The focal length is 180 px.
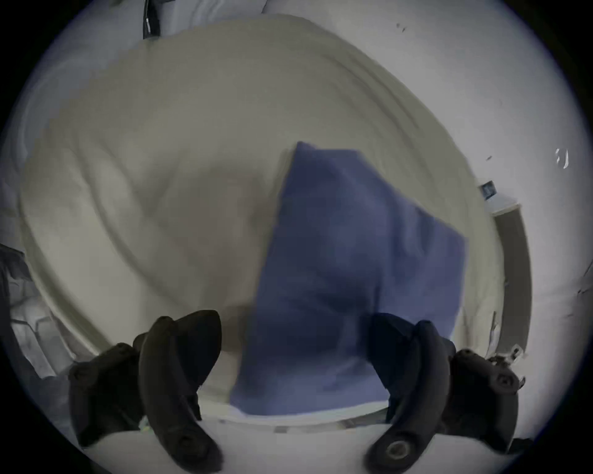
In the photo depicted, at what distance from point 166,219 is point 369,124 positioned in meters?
0.275

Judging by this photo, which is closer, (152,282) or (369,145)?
(152,282)

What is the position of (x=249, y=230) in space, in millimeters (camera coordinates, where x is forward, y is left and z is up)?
(124, 35, 5)

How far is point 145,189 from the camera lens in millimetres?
98

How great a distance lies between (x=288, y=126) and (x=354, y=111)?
0.129 meters

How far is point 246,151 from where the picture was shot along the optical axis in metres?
0.134

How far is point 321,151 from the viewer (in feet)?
0.517

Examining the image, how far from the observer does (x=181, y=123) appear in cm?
11.5

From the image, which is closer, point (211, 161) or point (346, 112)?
point (211, 161)

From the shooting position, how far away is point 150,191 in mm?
100

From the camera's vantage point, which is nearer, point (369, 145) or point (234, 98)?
point (234, 98)

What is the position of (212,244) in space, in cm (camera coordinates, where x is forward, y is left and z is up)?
(11.3, 5.9, -0.5)

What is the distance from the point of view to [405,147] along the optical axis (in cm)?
23.8

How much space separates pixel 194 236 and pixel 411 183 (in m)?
0.275

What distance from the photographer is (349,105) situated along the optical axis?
0.671 feet

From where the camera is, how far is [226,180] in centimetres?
12.4

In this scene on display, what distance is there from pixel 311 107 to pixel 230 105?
95 millimetres

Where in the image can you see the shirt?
(352, 272)
